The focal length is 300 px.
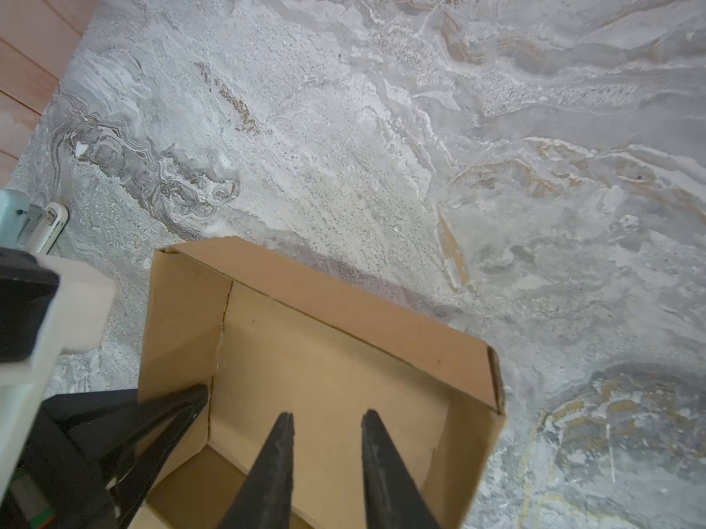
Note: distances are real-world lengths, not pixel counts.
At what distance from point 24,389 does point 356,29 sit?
0.316 metres

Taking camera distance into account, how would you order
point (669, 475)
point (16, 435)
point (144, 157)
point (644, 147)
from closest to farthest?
point (16, 435) < point (669, 475) < point (644, 147) < point (144, 157)

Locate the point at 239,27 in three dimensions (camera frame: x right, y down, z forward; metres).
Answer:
(-0.121, -0.235, 0.302)

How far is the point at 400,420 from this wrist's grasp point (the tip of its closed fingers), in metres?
0.096

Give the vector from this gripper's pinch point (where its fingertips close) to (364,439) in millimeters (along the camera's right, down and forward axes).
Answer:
(10, -1, -6)

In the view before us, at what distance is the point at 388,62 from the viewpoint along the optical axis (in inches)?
9.95

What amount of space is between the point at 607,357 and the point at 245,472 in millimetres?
231

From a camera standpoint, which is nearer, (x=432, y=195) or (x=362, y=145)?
(x=432, y=195)

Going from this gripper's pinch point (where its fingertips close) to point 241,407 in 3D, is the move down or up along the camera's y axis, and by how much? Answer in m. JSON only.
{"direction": "down", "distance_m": 0.040}

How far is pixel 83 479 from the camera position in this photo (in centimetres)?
9.8

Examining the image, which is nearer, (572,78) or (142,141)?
(572,78)

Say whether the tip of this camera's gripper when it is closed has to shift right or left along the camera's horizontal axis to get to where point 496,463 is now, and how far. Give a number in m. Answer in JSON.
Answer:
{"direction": "right", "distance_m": 0.090}

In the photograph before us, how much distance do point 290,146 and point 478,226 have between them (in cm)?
16.6

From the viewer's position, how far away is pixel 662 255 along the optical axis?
7.31 inches

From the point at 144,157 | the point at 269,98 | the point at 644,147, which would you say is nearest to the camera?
the point at 644,147

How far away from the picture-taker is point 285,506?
0.080 m

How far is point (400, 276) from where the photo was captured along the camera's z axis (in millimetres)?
214

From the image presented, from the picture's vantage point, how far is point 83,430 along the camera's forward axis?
0.364 feet

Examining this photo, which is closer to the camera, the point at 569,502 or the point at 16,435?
the point at 16,435

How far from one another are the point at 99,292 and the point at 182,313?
5.9 cm

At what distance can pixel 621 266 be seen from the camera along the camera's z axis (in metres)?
0.188

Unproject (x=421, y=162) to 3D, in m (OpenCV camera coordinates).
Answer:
(0.050, -0.073, 0.228)

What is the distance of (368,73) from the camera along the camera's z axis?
0.255m

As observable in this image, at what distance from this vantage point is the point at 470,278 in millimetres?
204

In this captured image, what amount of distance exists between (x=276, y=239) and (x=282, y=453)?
0.185 meters

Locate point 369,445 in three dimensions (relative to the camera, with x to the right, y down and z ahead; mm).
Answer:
(4, 46, 81)
